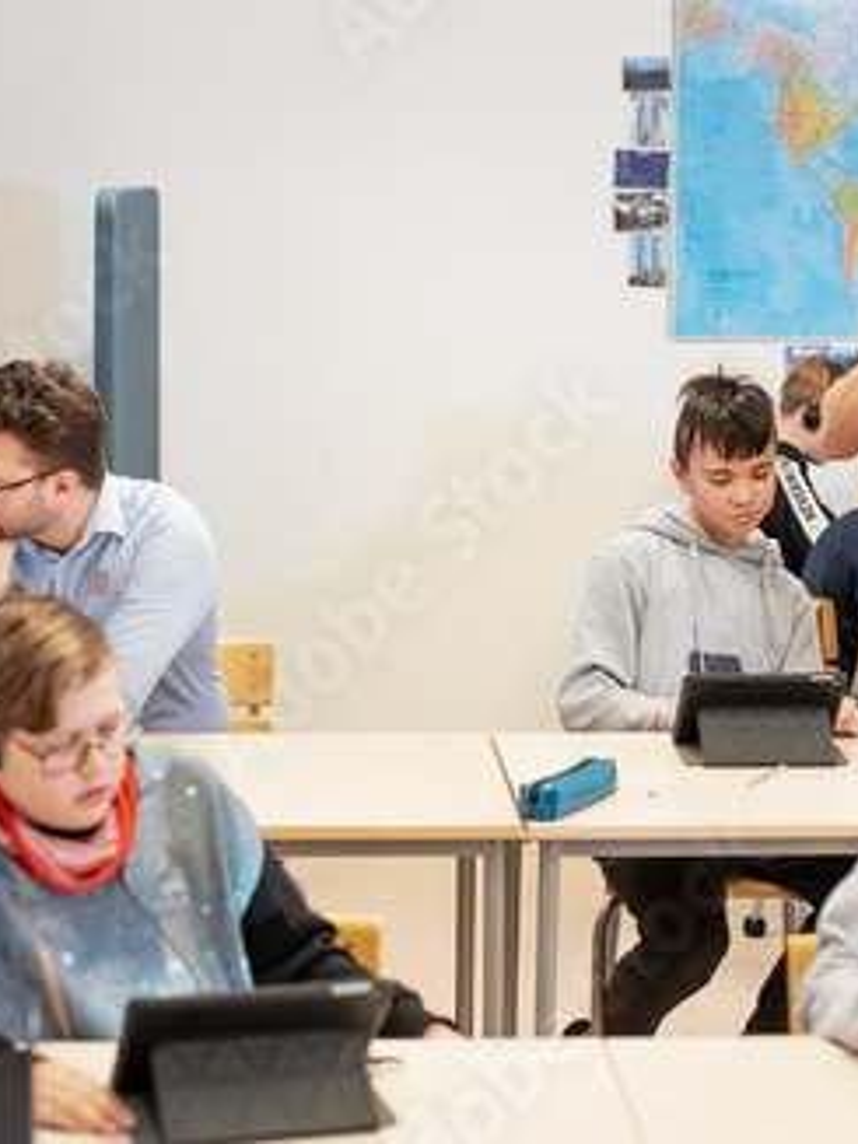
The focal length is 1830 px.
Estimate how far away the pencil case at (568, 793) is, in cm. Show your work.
Edge pixels: (519, 812), (616, 769)
Actual size ≈ 15.9 cm
Apparent size = √((616 - 519)² + (812 - 769)²) = 106 px
Distance from the camera = focal length · actual size / apparent size = 1830 · 15.9 / 106 = 274.5 cm
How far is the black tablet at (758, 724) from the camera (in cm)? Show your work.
Edge pixels: (674, 718), (838, 718)
Actual size ≈ 27.5 cm
Apparent size = 838 - 674 = 164 px
Distance from the camera = focal length · actual size / apparent size = 1830 · 27.5 / 164 = 306.9 cm
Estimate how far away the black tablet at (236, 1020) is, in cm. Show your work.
Edge pixels: (116, 1051), (397, 988)
Actual size ≈ 25.7 cm
Apparent size = √((397 - 116)² + (1051 - 988)²) = 288 px
Distance from the camera = focal length · actual size / apparent size = 1830 · 25.7 / 288 = 163.3 cm
